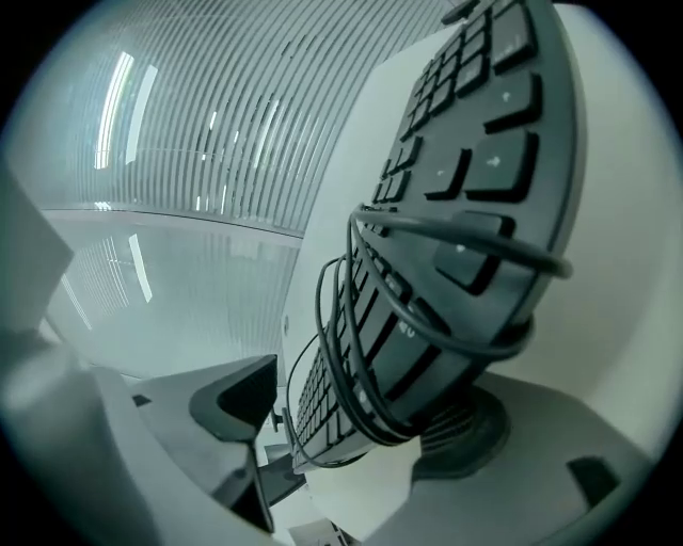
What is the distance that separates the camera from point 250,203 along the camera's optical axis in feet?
1.077

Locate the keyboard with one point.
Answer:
(469,160)

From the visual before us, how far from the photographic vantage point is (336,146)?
28.5 centimetres

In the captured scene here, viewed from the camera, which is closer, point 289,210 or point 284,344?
point 289,210

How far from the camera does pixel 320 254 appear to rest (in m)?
0.281

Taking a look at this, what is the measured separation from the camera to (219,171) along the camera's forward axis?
262 mm

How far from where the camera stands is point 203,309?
1.416ft

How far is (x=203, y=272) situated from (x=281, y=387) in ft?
3.004

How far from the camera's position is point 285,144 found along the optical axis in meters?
0.279

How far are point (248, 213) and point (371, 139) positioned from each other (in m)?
0.316

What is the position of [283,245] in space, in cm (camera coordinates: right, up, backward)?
(-15.6, 7.8, -40.4)

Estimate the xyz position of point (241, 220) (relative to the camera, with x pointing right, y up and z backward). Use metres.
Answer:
(-0.245, 0.135, -0.343)

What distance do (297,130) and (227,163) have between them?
0.164 meters

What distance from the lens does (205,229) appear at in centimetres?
30.8

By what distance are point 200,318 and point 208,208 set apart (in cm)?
38.4

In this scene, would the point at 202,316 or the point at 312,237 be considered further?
the point at 202,316

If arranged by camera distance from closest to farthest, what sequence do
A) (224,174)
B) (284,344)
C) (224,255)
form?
(224,174) < (224,255) < (284,344)

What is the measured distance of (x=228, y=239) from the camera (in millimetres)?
356
